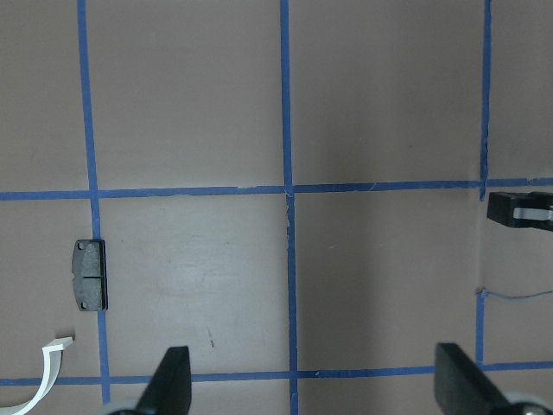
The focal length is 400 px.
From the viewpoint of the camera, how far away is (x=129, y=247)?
0.497 meters

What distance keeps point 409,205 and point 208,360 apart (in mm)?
322

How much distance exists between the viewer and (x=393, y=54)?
481mm

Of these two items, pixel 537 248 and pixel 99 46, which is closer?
pixel 99 46

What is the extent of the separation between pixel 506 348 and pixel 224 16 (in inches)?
21.53

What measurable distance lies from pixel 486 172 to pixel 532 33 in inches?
6.92

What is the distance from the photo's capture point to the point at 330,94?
485 mm

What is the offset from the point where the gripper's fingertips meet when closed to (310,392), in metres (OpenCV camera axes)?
(0.027, 0.181, 0.356)

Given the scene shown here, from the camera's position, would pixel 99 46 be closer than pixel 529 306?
Yes

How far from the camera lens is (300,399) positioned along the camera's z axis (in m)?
0.518

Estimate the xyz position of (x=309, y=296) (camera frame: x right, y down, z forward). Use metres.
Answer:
(0.037, 0.113, 0.506)

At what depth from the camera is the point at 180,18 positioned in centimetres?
47.3

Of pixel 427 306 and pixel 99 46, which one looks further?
pixel 427 306

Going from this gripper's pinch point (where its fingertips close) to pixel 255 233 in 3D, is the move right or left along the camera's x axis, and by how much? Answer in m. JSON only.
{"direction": "left", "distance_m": 0.043}

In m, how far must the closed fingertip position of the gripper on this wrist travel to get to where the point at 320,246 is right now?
0.343

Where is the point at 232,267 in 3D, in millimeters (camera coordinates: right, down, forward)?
(-59, 76, 501)

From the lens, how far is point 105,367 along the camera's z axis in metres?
0.509

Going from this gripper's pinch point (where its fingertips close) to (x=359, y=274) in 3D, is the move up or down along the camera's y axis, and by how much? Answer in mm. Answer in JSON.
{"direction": "down", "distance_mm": 27}

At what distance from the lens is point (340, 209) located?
0.497m

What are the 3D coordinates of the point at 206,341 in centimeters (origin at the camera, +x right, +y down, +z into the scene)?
(-9.4, 17.2, 50.8)

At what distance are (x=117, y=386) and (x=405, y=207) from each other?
0.432 meters

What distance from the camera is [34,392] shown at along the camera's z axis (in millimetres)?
511

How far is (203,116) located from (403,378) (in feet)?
1.371

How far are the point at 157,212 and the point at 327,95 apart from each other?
0.829ft

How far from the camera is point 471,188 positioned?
497 millimetres
